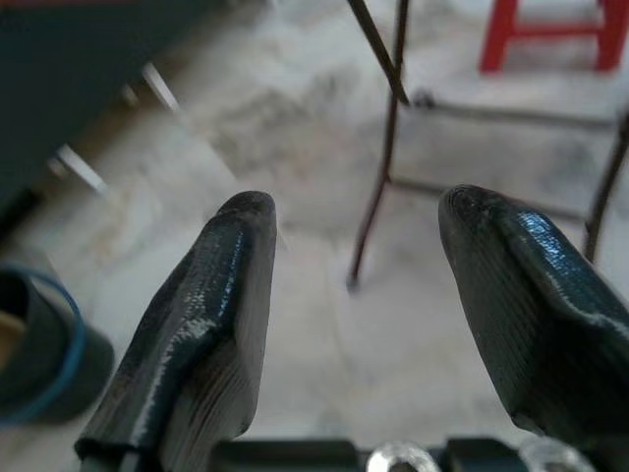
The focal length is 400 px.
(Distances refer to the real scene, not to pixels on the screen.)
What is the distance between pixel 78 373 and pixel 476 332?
3.260 ft

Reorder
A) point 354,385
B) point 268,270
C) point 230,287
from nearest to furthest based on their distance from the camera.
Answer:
1. point 230,287
2. point 268,270
3. point 354,385

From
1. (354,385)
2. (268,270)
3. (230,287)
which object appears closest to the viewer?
(230,287)

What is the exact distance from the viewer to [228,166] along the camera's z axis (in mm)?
1217

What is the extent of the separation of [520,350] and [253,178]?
1120 mm

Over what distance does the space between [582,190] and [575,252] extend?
36.53 inches

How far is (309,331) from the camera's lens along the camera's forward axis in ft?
2.840

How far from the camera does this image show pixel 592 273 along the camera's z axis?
59mm

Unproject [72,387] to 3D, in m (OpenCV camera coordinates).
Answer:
(-0.519, 0.346, 0.861)

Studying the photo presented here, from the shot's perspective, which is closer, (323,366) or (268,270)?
(268,270)

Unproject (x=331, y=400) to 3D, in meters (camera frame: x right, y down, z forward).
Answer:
(0.041, 0.343, 0.790)

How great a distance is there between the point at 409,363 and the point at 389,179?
384 millimetres

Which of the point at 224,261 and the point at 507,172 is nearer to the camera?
the point at 224,261

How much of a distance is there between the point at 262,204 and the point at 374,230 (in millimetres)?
870

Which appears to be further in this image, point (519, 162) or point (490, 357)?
point (519, 162)

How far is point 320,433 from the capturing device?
0.769 meters

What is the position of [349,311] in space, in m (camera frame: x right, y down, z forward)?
(0.083, 0.178, 0.863)

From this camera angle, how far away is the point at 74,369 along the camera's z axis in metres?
0.851

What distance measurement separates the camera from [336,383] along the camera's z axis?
0.803m

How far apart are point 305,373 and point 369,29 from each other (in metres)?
0.649

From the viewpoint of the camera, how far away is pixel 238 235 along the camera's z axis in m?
0.068

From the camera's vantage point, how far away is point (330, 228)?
97.6 centimetres

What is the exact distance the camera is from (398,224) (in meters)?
0.926
